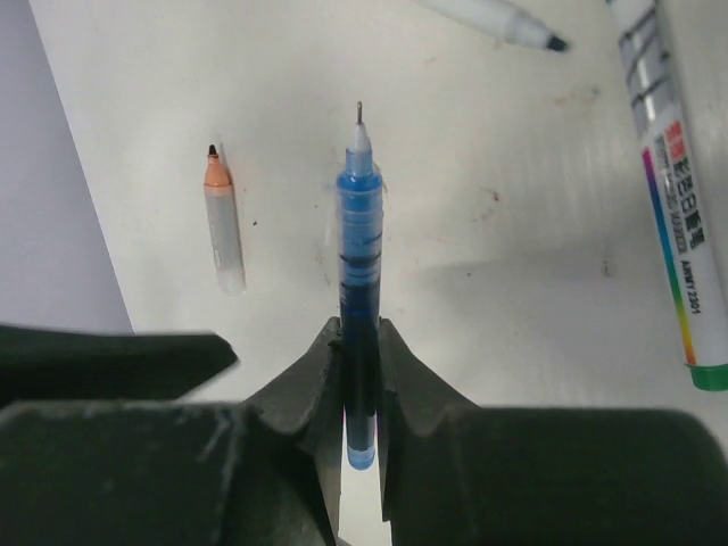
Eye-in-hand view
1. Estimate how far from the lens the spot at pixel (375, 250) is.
about 3.7 in
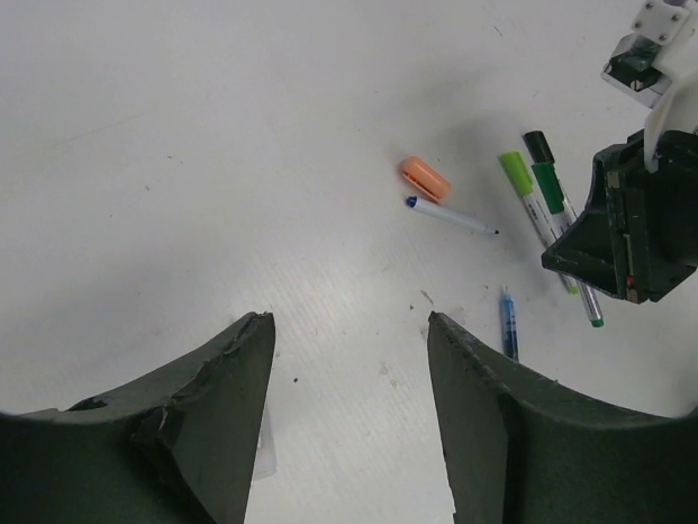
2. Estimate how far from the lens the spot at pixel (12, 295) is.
about 10.5 in
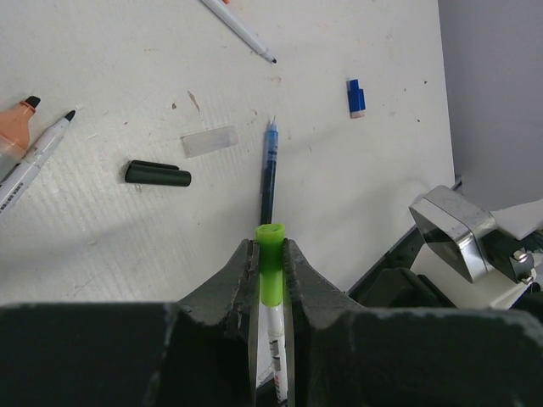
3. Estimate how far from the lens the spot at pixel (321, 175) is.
about 13.1 in
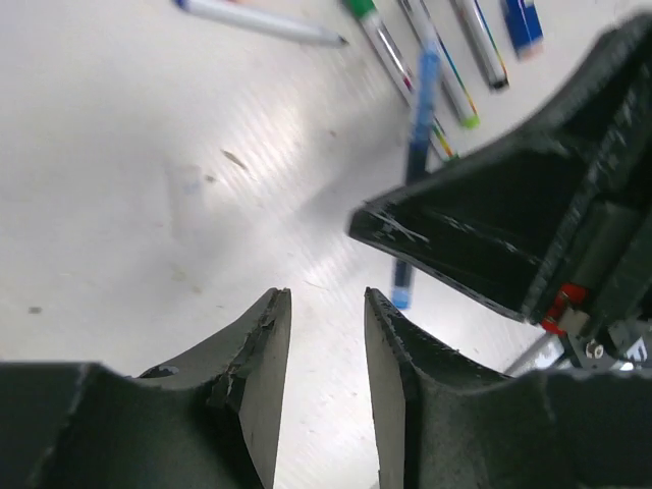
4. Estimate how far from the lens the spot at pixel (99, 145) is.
about 7.4 in
